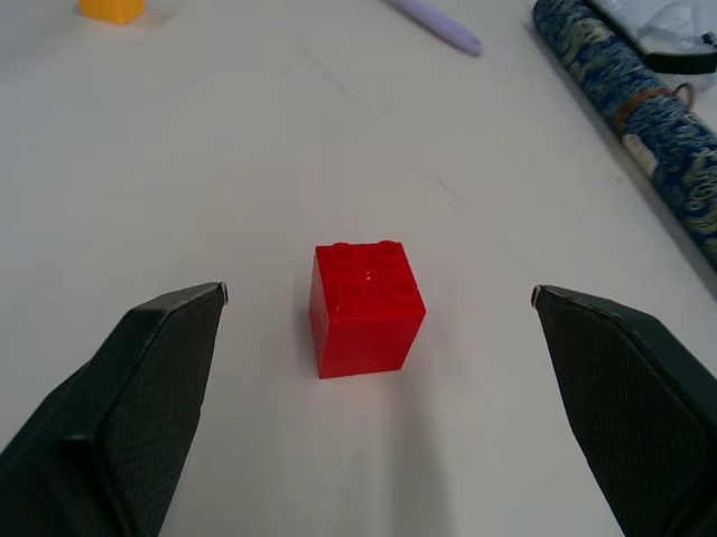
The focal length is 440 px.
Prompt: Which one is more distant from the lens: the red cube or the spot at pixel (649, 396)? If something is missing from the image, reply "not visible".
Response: The red cube.

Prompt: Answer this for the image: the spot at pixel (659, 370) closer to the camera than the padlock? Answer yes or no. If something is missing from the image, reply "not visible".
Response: not visible

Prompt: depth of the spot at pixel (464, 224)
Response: Approximately 23.1 centimeters.

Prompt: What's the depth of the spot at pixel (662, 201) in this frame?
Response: Approximately 28.9 centimeters.

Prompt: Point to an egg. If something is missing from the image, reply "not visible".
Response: not visible

